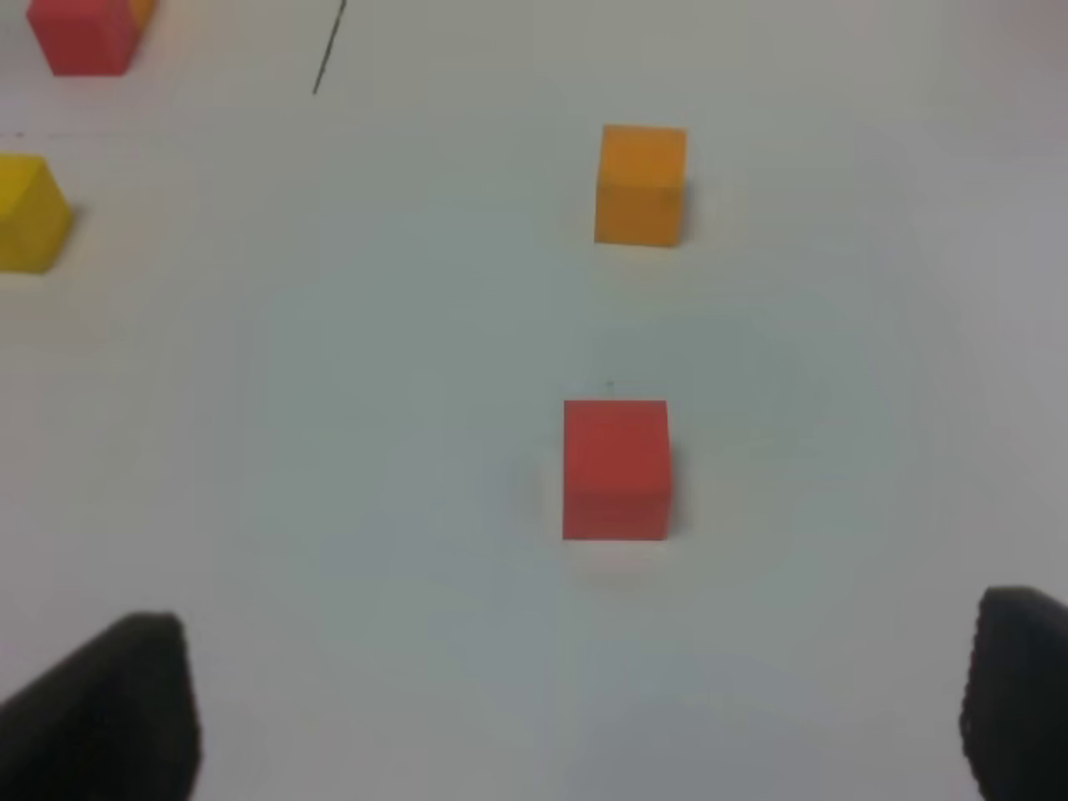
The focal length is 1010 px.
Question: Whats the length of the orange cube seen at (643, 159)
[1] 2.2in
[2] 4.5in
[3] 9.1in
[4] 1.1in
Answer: 1

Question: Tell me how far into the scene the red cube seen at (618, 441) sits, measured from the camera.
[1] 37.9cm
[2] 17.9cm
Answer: 1

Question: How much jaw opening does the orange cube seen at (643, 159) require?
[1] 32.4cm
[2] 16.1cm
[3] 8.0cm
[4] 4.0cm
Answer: 4

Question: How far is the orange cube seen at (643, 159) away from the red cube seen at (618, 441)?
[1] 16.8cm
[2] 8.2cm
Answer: 1

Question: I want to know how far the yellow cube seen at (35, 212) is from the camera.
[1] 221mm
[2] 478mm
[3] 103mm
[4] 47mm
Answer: 2

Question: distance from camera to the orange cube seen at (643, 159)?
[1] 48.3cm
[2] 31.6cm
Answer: 1

